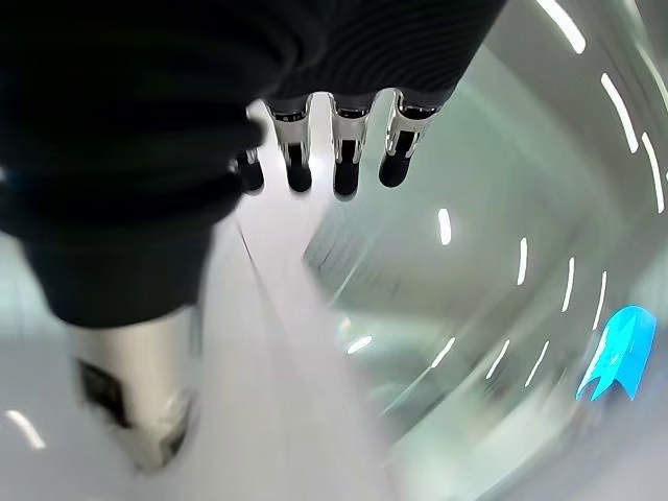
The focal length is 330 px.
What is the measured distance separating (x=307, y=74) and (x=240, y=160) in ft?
0.229

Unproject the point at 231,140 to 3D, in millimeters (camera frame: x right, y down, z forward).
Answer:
(-17, -25, 65)

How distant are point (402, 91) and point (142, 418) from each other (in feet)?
0.461

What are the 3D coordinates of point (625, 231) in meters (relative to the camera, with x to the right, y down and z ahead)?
(0.383, -0.043, 0.409)

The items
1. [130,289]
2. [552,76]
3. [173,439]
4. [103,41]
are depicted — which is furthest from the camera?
[552,76]

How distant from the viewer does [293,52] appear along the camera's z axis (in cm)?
6.7

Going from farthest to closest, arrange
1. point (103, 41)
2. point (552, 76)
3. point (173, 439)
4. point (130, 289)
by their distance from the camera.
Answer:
point (552, 76)
point (173, 439)
point (130, 289)
point (103, 41)

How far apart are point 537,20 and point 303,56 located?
1.427 ft

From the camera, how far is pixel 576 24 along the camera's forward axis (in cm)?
35.7

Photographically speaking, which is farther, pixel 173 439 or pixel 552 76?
pixel 552 76

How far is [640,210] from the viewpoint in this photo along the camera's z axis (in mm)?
396

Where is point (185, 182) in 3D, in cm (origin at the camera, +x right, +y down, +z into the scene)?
(-2.4, -1.5, 6.0)

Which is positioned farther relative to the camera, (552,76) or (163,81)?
(552,76)

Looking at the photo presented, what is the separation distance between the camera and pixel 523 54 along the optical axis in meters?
0.371

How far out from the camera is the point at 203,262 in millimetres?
82

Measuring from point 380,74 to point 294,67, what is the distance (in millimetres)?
23

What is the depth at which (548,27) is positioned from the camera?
35.9 cm

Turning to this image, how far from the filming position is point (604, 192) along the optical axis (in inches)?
16.42

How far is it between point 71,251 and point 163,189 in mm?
19

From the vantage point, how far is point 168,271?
0.229 feet

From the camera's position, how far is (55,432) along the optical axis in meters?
0.277

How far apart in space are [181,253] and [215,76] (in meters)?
0.034

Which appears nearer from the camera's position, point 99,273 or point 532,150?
point 99,273
